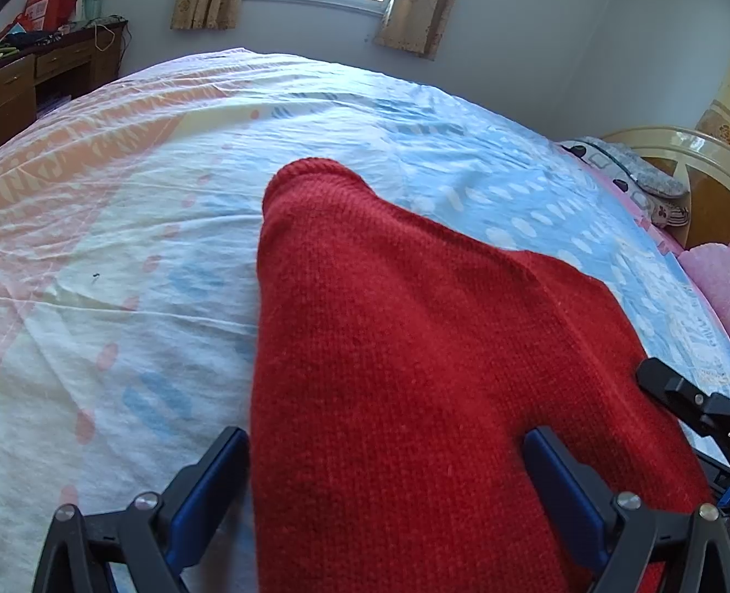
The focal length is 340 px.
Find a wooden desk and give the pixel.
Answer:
[26, 82]

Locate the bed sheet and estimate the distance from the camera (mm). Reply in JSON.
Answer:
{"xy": [118, 247], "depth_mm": 148}

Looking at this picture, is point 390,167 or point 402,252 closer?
point 402,252

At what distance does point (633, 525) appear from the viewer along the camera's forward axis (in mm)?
44

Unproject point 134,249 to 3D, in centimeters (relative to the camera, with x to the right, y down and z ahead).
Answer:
(-12.5, -2.9, 15.0)

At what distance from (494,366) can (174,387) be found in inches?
4.66

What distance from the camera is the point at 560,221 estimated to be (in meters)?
0.354

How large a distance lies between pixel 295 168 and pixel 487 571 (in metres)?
0.180

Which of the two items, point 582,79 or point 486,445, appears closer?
point 486,445

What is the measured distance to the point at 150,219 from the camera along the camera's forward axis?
171 mm

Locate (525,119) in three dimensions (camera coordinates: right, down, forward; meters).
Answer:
(0.990, -1.159, 1.749)

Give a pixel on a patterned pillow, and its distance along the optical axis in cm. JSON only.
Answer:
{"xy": [635, 176], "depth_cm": 89.5}

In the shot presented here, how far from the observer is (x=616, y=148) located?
104.7 cm

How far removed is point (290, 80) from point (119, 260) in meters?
0.541

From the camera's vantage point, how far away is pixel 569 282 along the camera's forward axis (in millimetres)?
168

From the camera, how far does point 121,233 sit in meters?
0.156

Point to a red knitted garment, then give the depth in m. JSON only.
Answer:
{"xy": [421, 378], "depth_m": 0.089}

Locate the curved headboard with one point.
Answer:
[723,164]

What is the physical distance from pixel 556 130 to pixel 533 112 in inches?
7.33

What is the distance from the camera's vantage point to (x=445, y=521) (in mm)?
66

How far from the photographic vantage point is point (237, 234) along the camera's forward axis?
18.0cm

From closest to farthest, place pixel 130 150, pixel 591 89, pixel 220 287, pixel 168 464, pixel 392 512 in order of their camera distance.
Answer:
pixel 392 512
pixel 168 464
pixel 220 287
pixel 130 150
pixel 591 89
